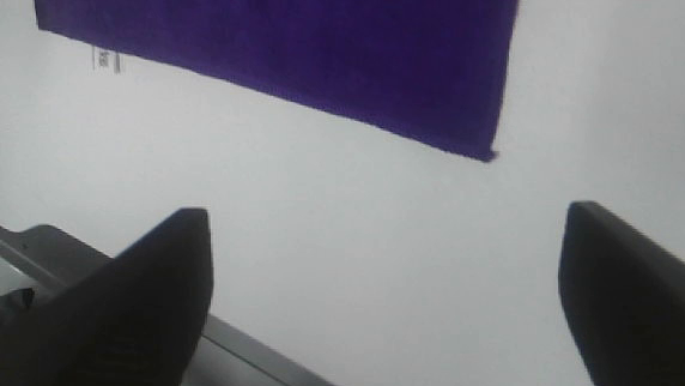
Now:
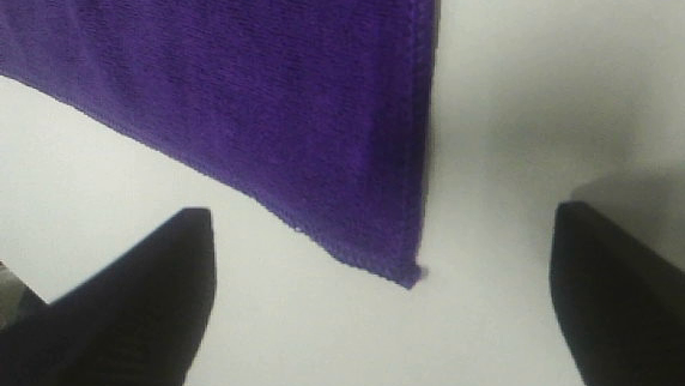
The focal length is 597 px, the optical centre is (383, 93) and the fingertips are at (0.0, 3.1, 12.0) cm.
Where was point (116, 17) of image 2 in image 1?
[281, 10]
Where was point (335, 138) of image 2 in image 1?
[444, 75]
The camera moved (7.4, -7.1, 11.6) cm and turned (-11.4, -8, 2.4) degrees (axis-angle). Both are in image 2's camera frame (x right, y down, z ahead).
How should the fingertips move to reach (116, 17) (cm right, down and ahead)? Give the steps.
Same point in image 1: (281, 10)
Lens distortion: small
Without the rotation = (281, 10) rotated by (11.4, 8, -2.4) degrees = (357, -111)
Shift in x = 357 - 116 = 241 px
Pixels from centre = 357 - 383 = -26 px
Depth = (focal length * move right - pixels from centre * move ahead) / shift = (597 * 7.4 - (-26) * 11.6) / 241 = (4417.8 - (-301.6)) / 241 = 4719.4 / 241 = 19.6 cm
Right of the camera = (x - centre x) * depth / focal length = (116 - 383) * 19.6 / 597 = -8.8 cm
Down from the camera = (y - centre y) * depth / focal length = (17 - 93) * 19.6 / 597 = -2.5 cm
Offset = (right, down, depth) - fingertips = (-8.8, -2.5, 19.6) - (0.0, 3.1, 12.0) = (-8.8, -5.6, 7.6) cm
If I closed now, would that point be between the fingertips? no
